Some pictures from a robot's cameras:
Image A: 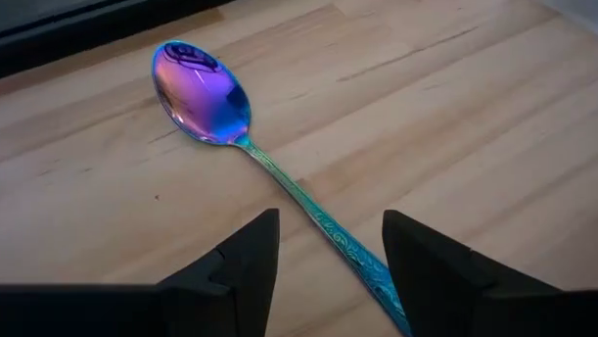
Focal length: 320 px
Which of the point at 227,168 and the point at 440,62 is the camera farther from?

the point at 440,62

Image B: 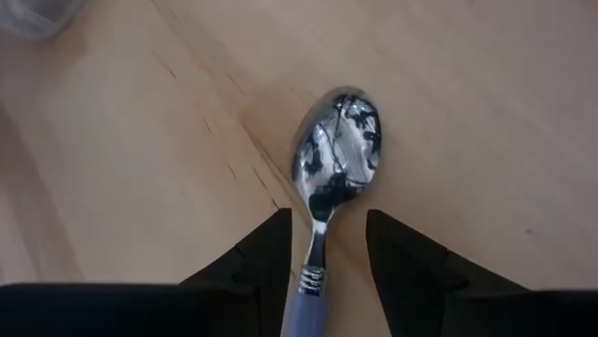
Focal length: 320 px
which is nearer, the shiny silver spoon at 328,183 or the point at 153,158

the shiny silver spoon at 328,183

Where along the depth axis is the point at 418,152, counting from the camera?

about 11 cm

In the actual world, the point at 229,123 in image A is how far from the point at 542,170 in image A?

about 17 cm

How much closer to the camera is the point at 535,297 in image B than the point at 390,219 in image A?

6 cm

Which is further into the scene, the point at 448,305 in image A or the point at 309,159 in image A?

the point at 309,159 in image A

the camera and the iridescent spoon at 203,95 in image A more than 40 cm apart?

no

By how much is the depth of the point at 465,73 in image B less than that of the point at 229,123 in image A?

6 cm

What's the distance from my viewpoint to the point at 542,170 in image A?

about 17 cm

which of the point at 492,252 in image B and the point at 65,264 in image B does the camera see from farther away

the point at 65,264 in image B

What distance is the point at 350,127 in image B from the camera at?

about 11 cm

